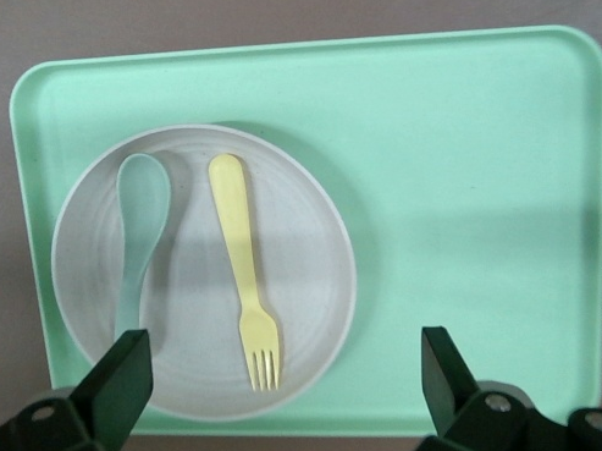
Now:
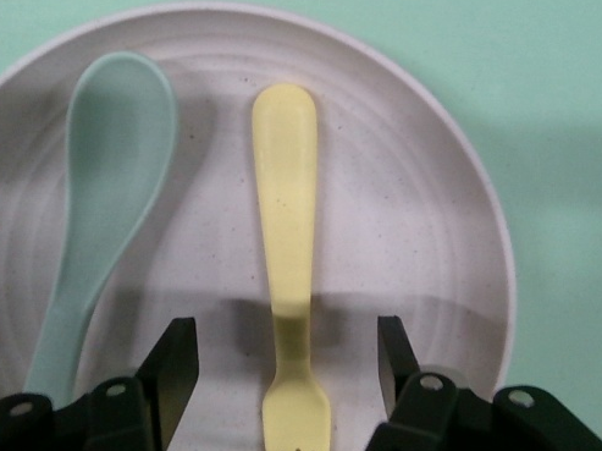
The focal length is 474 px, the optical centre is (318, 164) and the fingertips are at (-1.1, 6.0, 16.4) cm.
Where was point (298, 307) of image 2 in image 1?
[245, 268]
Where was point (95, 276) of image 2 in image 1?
[141, 264]
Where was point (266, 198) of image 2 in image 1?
[222, 215]
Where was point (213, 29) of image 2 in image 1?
[181, 134]
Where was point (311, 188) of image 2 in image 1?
[245, 207]
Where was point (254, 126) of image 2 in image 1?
[211, 179]
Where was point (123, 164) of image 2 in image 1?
[148, 207]
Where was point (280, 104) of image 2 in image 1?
[222, 166]
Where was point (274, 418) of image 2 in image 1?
[245, 333]
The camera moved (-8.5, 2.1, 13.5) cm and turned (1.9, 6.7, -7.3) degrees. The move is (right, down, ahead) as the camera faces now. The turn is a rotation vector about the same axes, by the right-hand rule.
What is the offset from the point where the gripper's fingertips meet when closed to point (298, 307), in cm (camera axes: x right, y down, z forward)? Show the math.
Match in image 1: (245, 268)
Lens distortion: small
Without the rotation = (245, 268) rotated by (-1.9, -6.7, 7.3) degrees = (172, 274)
Shift in x = 172 − 298 = -126 px
Pixels from centre = 172 − 318 = -146 px
Depth = (focal length × move right − pixels from centre × move ahead) / shift = (474 × (-8.5) − (-146) × 13.5) / (-126) = (-4029 − (-1971)) / (-126) = -2058 / (-126) = 16.3 cm
Right of the camera = (x − centre x) × depth / focal length = (298 − 318) × 16.3 / 474 = -0.7 cm
Down from the camera = (y − centre y) × depth / focal length = (307 − 164) × 16.3 / 474 = 4.9 cm
Offset = (right, down, depth) − fingertips = (-0.7, 4.9, 16.3) − (-1.1, 6.0, 16.4) = (0.4, -1.1, -0.1) cm
Would the fingertips close on that exact spot? maybe
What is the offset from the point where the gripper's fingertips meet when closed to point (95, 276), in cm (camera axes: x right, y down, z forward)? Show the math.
Match in image 1: (141, 264)
Lens distortion: small
Without the rotation = (141, 264) rotated by (-1.9, -6.7, 7.3) degrees = (60, 258)
Shift in x = 60 − 95 = -35 px
Pixels from centre = 60 − 318 = -258 px
Depth = (focal length × move right − pixels from centre × move ahead) / shift = (474 × (-8.5) − (-258) × 13.5) / (-35) = (-4029 − (-3483)) / (-35) = -546 / (-35) = 15.6 cm
Right of the camera = (x − centre x) × depth / focal length = (95 − 318) × 15.6 / 474 = -7.3 cm
Down from the camera = (y − centre y) × depth / focal length = (276 − 164) × 15.6 / 474 = 3.7 cm
Offset = (right, down, depth) − fingertips = (-7.3, 3.7, 15.6) − (-1.1, 6.0, 16.4) = (-6.2, -2.3, -0.8) cm
Would the fingertips close on that exact spot? no
